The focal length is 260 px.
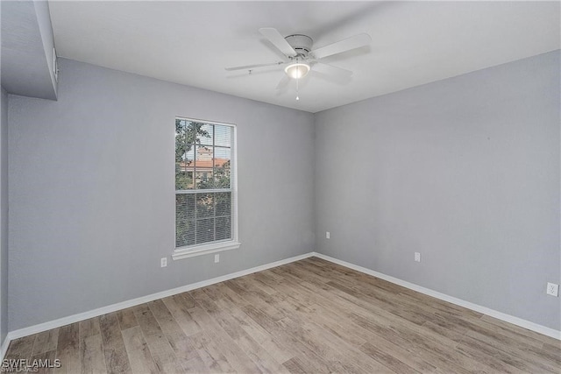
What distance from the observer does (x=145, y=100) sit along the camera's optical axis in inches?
120

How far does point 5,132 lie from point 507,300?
5.06 metres

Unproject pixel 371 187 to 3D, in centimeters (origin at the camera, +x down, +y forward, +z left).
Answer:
(1, 393, -139)

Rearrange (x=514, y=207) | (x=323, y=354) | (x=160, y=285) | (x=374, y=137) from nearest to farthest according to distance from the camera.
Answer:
(x=323, y=354) < (x=514, y=207) < (x=160, y=285) < (x=374, y=137)

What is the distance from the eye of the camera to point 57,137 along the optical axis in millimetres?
2539

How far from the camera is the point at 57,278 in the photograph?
100 inches

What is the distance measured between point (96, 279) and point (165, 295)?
2.54 ft

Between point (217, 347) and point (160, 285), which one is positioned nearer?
point (217, 347)

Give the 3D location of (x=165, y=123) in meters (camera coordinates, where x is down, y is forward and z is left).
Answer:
(-0.79, 3.18, 1.42)

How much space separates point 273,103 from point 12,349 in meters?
4.02

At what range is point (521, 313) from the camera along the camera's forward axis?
2596 millimetres

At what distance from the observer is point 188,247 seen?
346 cm

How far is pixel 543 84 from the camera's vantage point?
2449 mm

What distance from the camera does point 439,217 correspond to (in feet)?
10.5

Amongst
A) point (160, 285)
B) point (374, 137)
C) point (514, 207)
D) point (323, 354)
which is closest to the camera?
point (323, 354)

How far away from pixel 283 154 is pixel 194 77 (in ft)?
6.10

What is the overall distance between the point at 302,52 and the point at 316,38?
0.53 feet

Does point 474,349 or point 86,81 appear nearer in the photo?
point 474,349

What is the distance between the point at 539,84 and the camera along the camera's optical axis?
2.47m

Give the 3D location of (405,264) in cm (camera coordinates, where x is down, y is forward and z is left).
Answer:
(106, 351, -170)

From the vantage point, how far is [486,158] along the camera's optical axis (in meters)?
2.82

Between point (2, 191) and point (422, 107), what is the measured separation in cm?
443

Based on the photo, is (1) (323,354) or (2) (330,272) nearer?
(1) (323,354)
